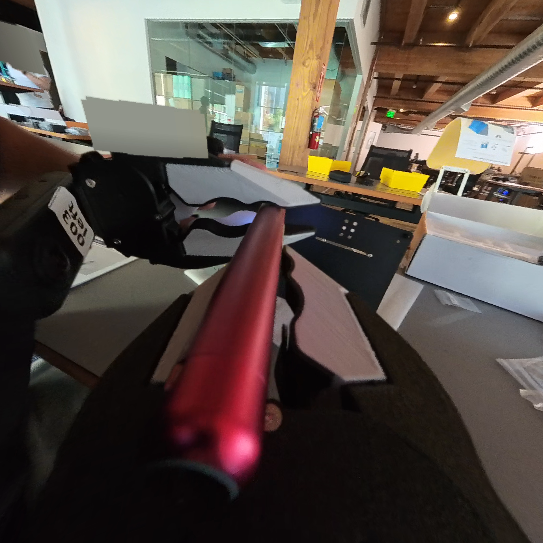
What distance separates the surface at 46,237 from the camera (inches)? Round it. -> 4 in.
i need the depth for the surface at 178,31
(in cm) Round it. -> 394 cm.
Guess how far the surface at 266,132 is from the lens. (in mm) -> 4101 mm.
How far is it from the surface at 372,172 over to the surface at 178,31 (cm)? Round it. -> 434 cm.
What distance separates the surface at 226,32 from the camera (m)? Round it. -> 3.77 m.
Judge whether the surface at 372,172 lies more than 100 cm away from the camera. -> Yes.
